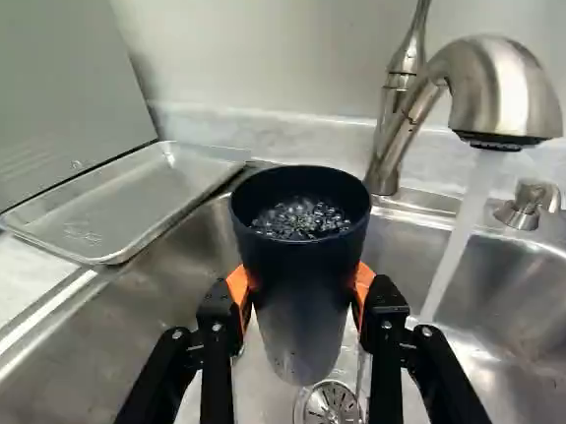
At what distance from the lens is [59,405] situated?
22.7 centimetres

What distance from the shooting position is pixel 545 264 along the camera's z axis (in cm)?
26.7

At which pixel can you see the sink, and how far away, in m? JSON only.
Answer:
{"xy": [124, 333], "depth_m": 0.287}

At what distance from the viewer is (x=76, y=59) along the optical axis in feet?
1.25

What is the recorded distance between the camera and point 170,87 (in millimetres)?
539

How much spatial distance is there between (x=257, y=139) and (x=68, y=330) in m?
0.40

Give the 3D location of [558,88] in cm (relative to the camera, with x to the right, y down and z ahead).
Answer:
(38.6, -17.5, 30.0)

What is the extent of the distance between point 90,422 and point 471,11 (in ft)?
2.27

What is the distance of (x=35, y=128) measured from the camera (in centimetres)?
35.4

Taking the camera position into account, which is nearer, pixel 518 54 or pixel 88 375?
pixel 518 54

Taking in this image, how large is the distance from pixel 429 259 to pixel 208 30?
54.0 cm

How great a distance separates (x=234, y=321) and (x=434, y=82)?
228 millimetres

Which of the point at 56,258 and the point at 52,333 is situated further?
the point at 56,258

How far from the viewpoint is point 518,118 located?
0.11m

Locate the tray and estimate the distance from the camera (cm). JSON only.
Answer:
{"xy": [133, 207], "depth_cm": 37.8}

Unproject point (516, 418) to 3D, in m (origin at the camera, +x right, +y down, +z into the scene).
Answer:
(0.309, 0.275, 0.263)

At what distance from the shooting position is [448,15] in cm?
31.4

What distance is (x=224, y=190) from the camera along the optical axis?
411 mm
